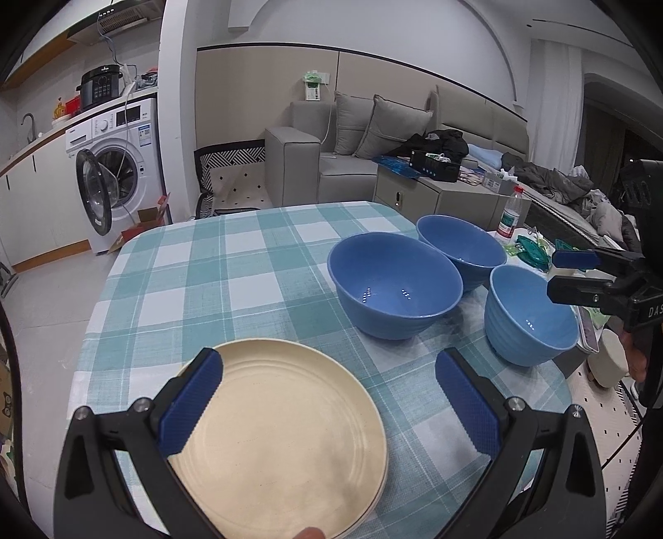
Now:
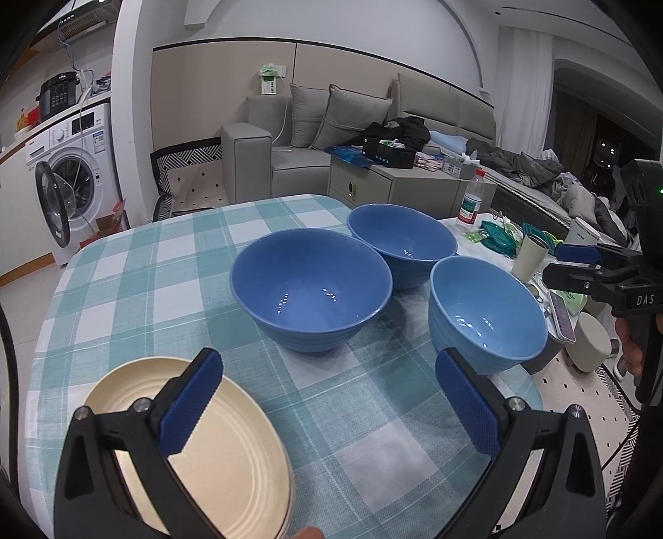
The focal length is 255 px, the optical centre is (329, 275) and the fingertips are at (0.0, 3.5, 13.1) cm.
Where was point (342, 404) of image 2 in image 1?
[418, 385]
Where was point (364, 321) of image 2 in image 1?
[440, 314]
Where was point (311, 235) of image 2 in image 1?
[389, 238]
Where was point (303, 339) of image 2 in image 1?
[399, 325]
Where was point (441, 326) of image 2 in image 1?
[500, 323]
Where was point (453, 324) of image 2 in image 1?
[514, 321]
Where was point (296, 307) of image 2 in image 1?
[380, 300]
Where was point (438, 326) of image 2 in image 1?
[497, 323]
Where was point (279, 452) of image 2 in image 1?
[378, 422]
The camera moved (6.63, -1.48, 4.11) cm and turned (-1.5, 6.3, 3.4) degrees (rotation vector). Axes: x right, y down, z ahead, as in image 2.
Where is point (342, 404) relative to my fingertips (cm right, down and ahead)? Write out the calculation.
Same point in image 1: (418, 385)
Lens distortion: too large to triangulate
Depth ~ 23.2 cm
Right of the camera ~ 1.3 cm
Down from the camera ~ 12.9 cm
Offset = (right, down, depth) - fingertips = (1.3, 12.9, 23.2) - (0.0, 3.5, 13.1) = (1.3, 9.4, 10.1) cm
If I closed now, would that point be between the fingertips? no
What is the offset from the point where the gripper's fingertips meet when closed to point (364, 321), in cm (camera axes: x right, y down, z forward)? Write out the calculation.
Same point in image 1: (440, 314)
Lens distortion: too large to triangulate
Depth ~ 20.9 cm
Right of the camera = (x - centre x) * depth / focal length = (364 - 329) * 20.9 / 255 = 2.9 cm
Down from the camera = (y - centre y) * depth / focal length = (321 - 275) * 20.9 / 255 = 3.8 cm
Offset = (right, down, depth) - fingertips = (2.9, 3.8, 20.9) - (0.0, 3.5, 13.1) = (2.9, 0.3, 7.8) cm
If I closed now, would that point be between the fingertips? no
